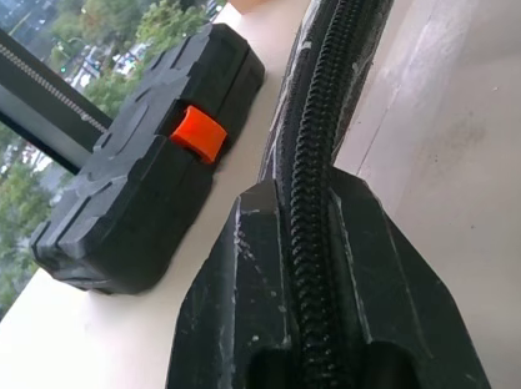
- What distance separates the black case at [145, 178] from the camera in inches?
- Relative to the camera, the black case at [145, 178] sits at a depth of 11.6 inches.
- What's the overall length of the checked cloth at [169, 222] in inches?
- The camera can't see the checked cloth from here.
